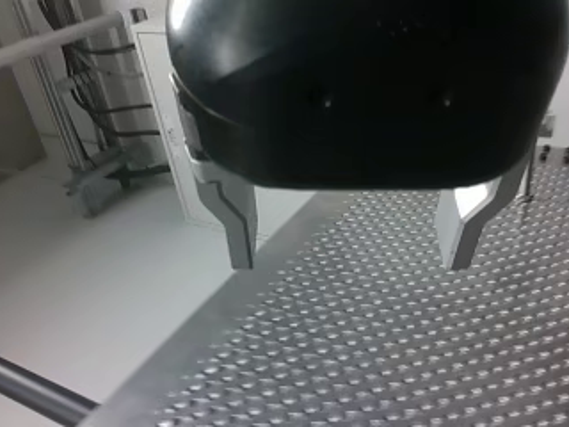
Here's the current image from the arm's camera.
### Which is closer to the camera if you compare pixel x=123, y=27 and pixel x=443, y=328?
pixel x=443, y=328

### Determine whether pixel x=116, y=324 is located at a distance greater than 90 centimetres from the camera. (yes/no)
yes

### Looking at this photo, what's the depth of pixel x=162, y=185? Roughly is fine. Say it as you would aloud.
two hundred sixty-three centimetres

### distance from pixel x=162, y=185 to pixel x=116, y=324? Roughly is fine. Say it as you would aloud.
ninety-eight centimetres

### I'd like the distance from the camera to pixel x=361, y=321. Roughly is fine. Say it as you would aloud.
fifty centimetres

